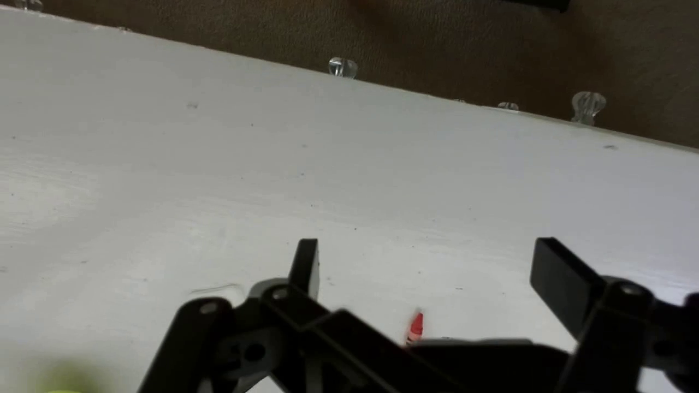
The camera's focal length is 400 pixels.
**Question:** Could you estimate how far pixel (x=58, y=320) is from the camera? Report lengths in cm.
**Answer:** 26.3 cm

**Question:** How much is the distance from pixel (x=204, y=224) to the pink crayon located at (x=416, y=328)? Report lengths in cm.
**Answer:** 15.4 cm

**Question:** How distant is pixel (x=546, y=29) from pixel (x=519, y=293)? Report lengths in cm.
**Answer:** 96.3 cm

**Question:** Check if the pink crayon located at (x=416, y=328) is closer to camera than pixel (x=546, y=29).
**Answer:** Yes

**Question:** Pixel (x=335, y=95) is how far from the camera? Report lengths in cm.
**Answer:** 23.0 cm

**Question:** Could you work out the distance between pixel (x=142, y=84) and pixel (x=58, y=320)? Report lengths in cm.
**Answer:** 16.7 cm

